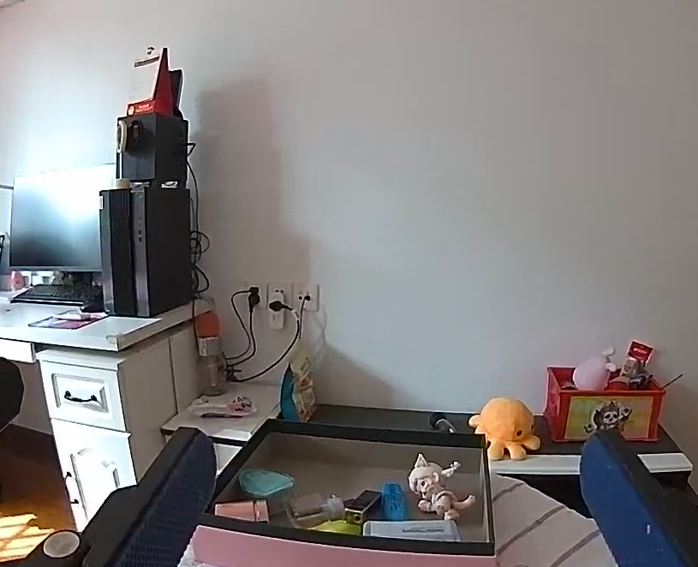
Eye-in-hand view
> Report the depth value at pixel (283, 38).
161.2 centimeters
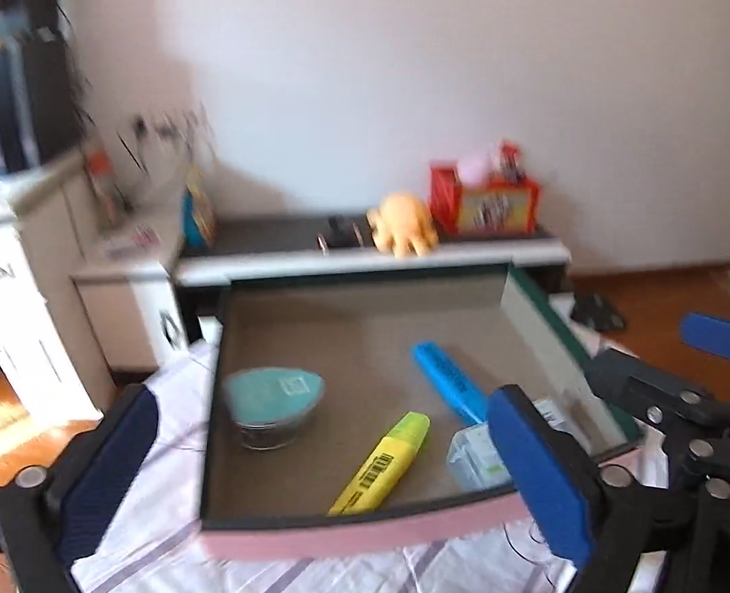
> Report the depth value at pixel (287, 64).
110.9 centimeters
